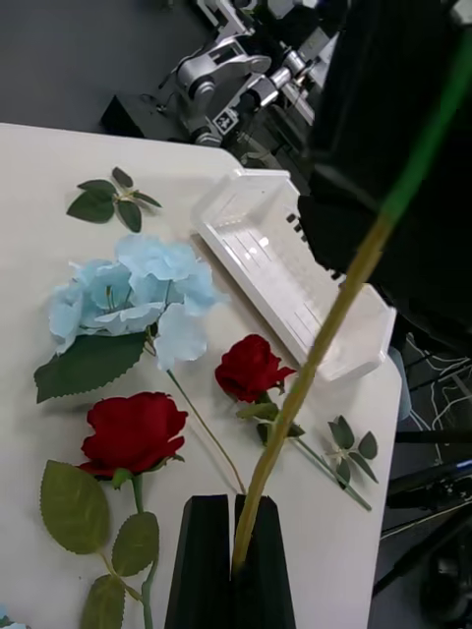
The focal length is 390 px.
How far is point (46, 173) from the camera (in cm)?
46.9
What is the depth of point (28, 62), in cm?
212.9
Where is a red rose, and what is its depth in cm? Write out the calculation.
Location: (250, 368)
Edges: (227, 392), (270, 352)
Size in the image = sqrt((270 - 227)^2 + (392 - 352)^2) = 59 px
Physical size ≈ 7.1 cm
Depth = focal length * physical size / size in the image = 390 * 7.1 / 59 = 46.9 cm
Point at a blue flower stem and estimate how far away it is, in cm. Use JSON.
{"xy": [240, 484], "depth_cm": 41.0}
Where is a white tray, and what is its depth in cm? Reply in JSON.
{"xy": [256, 228], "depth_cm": 80.2}
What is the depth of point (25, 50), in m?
2.163
